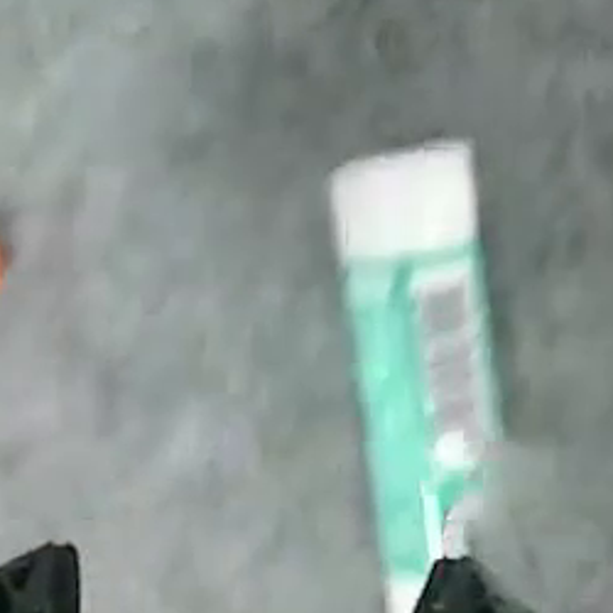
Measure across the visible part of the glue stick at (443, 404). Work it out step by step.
Real span ≈ 2.1 cm
Opposite edges: (361, 414), (497, 398)
Span in the image = √((497 - 361)² + (414 - 398)²) = 137 px
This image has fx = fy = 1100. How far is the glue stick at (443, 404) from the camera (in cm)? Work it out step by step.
Depth = focal length × real span / span in the image = 1100 × 2.1 / 137 = 16.9 cm
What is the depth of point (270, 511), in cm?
18.8
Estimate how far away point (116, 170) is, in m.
0.182
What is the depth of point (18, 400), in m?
0.188
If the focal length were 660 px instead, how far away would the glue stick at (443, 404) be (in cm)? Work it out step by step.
Depth = focal length × real span / span in the image = 660 × 2.1 / 137 = 10.1 cm
